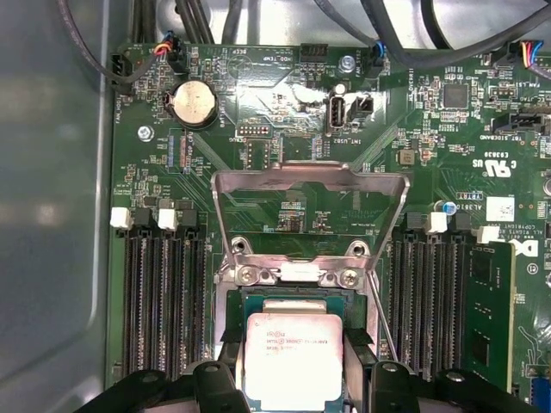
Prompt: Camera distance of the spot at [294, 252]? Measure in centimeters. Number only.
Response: 16.1

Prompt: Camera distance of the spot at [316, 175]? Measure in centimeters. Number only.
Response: 15.9

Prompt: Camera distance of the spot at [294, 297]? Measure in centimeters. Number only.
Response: 15.5

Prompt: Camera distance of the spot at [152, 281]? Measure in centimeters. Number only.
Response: 16.0

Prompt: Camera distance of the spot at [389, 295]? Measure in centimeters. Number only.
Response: 15.9

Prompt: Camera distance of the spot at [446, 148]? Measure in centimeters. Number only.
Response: 16.0

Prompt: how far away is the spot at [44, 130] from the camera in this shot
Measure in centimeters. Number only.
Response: 12.0

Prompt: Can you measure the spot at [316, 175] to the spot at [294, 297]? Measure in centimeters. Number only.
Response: 5.7

